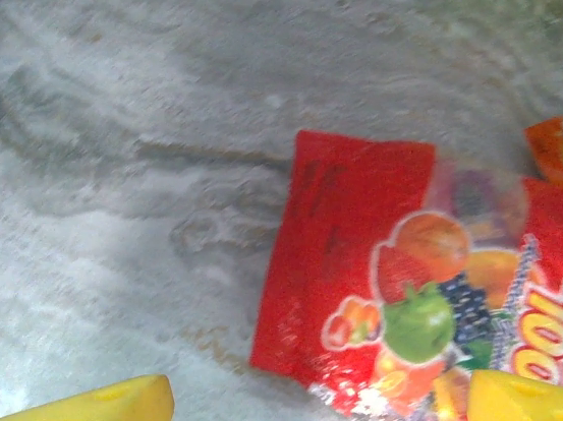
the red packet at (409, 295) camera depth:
19 cm
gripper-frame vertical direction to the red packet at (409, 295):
Down
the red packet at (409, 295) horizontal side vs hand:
Right
